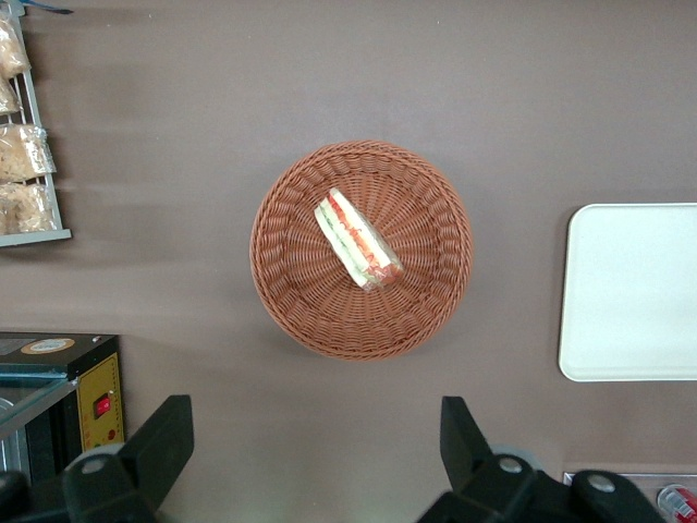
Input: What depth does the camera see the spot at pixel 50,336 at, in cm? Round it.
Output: approximately 62 centimetres
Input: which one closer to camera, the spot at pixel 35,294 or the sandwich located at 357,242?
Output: the sandwich located at 357,242
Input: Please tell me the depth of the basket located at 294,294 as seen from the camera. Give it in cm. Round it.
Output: approximately 61 centimetres
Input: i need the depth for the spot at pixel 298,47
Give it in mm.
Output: approximately 567 millimetres
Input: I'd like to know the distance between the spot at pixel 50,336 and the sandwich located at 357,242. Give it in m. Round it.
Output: approximately 0.48 metres
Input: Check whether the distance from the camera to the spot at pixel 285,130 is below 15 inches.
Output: no
